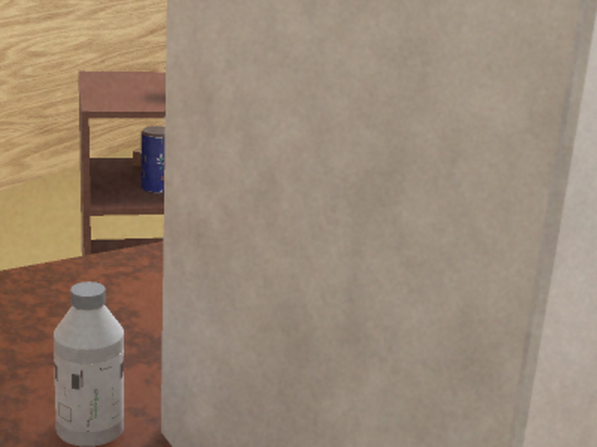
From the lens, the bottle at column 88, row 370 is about 89.2 cm away.
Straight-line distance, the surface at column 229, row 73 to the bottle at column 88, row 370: 31.9 cm.
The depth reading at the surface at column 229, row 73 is 72.5 cm.
